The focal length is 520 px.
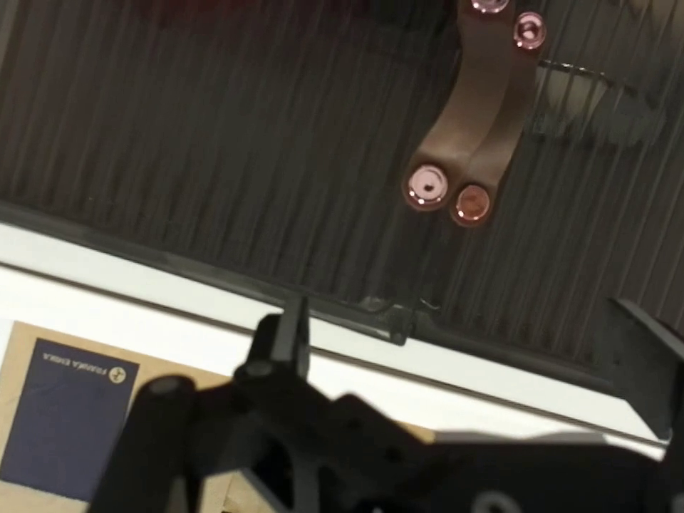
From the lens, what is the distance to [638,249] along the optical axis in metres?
0.263

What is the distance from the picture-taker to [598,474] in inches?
3.47

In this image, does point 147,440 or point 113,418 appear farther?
point 113,418

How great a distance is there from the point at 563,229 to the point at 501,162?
60 millimetres

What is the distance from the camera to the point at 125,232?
238 millimetres

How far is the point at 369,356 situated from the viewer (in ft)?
0.783

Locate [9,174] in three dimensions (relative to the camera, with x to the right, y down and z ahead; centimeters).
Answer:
(-14.1, -3.5, 22.6)

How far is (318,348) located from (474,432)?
89 millimetres

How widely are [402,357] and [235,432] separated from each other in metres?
0.137

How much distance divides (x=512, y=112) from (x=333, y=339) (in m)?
0.124

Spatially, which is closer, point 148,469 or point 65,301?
point 148,469

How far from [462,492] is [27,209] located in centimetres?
21.8

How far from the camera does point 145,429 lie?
97 mm

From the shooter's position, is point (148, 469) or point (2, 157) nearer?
point (148, 469)

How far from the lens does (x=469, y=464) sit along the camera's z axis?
0.081m

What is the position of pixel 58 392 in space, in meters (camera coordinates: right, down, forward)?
(-0.138, 0.066, 0.258)

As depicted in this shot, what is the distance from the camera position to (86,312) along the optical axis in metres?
0.217

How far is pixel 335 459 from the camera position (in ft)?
0.287

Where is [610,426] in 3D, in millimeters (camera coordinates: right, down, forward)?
(136, 87, 263)

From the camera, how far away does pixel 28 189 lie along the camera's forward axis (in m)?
0.228

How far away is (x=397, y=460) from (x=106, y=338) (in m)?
0.173
